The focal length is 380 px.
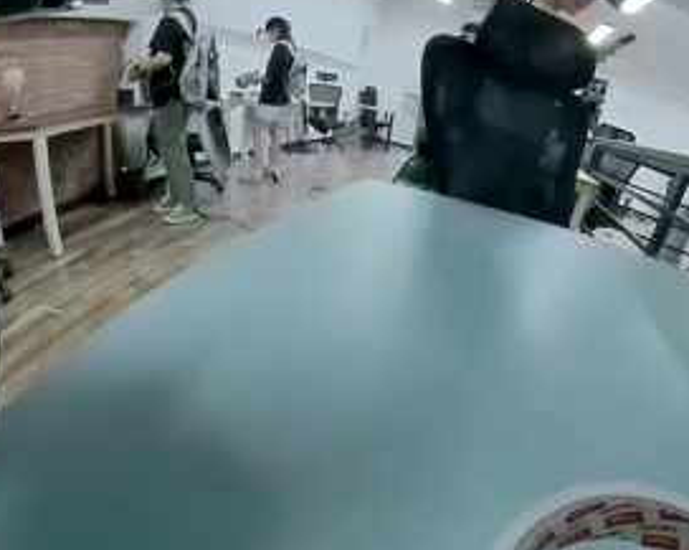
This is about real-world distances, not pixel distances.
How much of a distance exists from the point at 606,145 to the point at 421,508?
2584 mm

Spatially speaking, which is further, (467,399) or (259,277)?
(259,277)

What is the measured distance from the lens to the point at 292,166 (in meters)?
5.02

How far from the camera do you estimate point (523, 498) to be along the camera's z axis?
0.13m

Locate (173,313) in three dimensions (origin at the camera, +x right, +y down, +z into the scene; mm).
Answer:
(-111, 21, 259)

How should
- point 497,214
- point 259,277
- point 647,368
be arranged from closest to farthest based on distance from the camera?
point 647,368 → point 259,277 → point 497,214

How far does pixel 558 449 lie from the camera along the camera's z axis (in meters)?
0.15

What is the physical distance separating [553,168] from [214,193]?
10.765 ft

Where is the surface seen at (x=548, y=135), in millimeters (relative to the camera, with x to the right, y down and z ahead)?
(418, -330, 774)

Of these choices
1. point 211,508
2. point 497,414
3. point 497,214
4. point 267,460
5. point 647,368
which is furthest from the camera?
point 497,214

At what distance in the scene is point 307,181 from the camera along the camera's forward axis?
4334mm

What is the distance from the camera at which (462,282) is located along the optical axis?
32.8 cm

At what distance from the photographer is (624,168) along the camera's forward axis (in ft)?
8.12

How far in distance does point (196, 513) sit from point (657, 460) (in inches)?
8.70

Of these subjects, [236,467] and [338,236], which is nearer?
[236,467]

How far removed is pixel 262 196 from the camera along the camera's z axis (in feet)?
11.93

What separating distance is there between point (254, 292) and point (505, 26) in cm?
65.0

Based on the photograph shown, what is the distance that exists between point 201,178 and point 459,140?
11.480 ft

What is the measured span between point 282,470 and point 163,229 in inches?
114.38

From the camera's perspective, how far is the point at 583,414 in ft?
0.57

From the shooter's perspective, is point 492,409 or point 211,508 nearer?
point 211,508

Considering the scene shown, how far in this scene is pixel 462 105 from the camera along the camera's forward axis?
2.155 ft

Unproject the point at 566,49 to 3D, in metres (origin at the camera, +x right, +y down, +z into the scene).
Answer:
(0.413, -0.506, 0.703)
